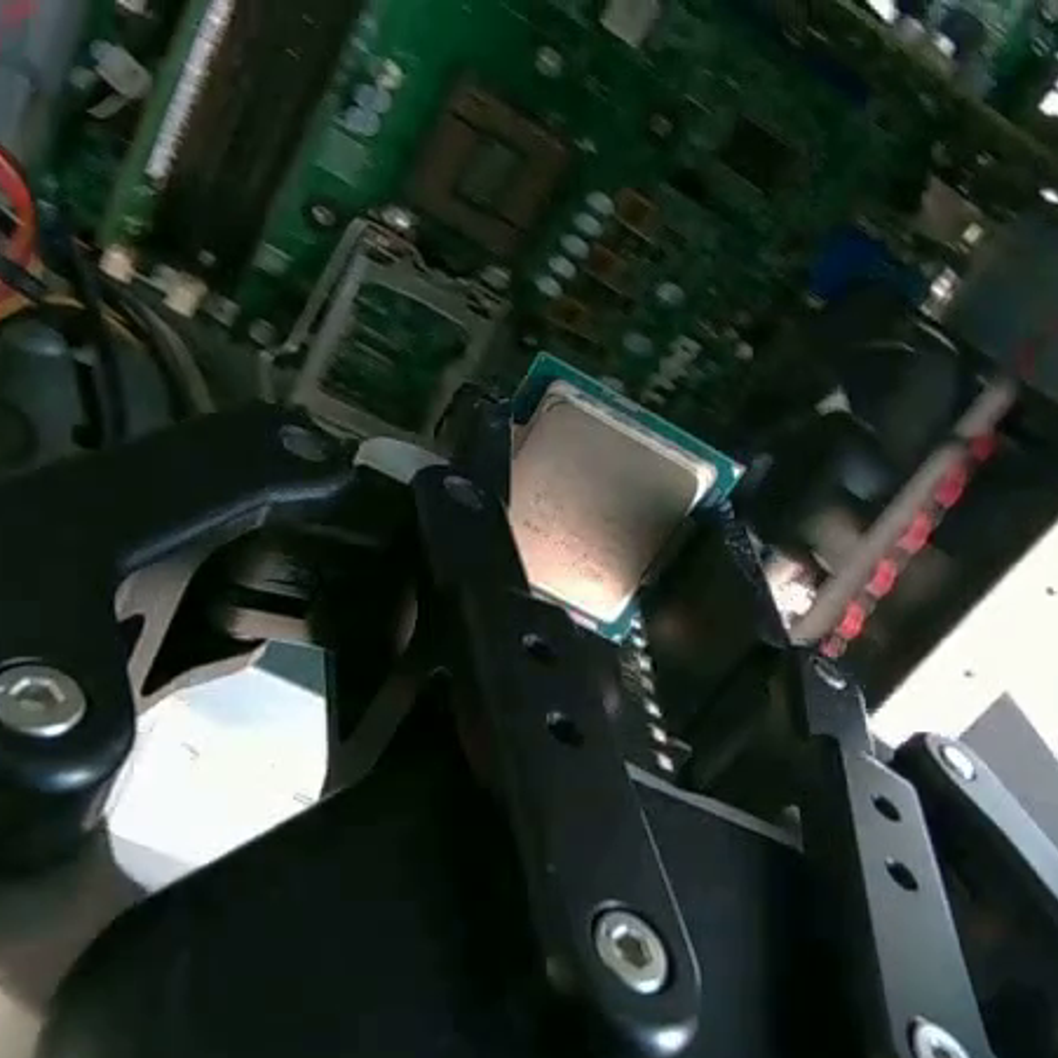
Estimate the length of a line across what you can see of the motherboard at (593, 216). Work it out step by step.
Real size ≈ 27.5 cm
Edges: (78, 216), (991, 216)
Apparent size = 991 - 78 = 913 px
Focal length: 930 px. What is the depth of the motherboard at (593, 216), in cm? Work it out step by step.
Depth = focal length * real size / apparent size = 930 * 27.5 / 913 = 28.0 cm
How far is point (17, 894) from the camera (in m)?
0.063
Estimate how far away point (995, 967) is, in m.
0.100
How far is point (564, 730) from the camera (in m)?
0.082
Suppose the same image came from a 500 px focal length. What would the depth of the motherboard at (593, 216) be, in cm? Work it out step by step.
Depth = focal length * real size / apparent size = 500 * 27.5 / 913 = 15.1 cm
